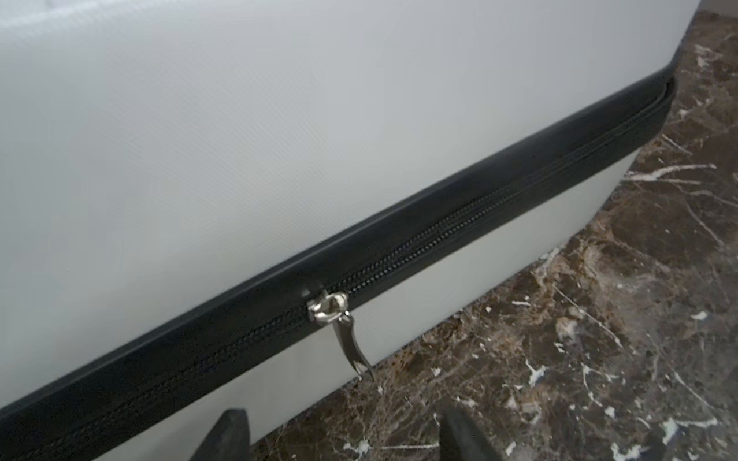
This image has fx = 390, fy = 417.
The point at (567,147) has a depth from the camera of 15.4 cm.
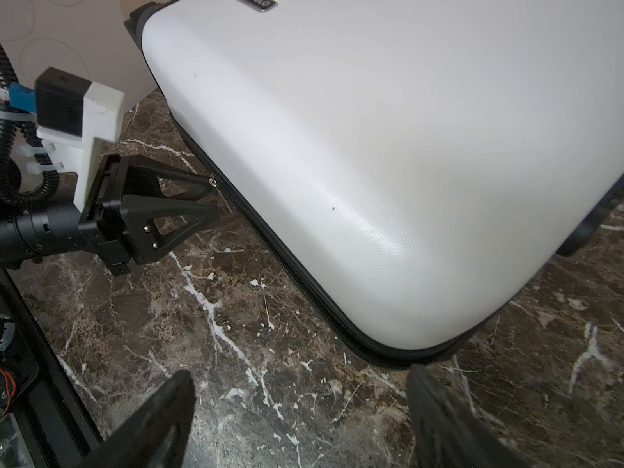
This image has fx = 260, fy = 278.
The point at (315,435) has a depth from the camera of 25.4 cm.
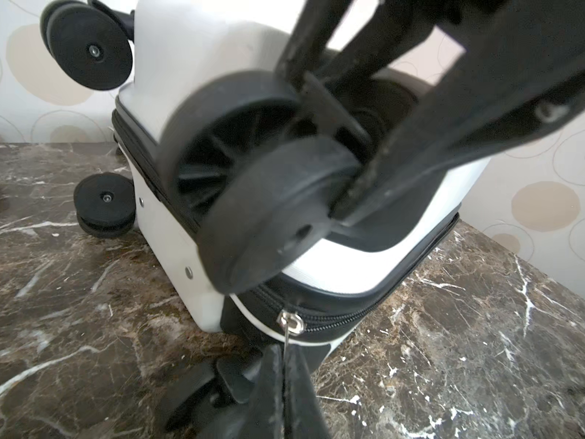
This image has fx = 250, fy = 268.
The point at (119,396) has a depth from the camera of 17.5 cm.
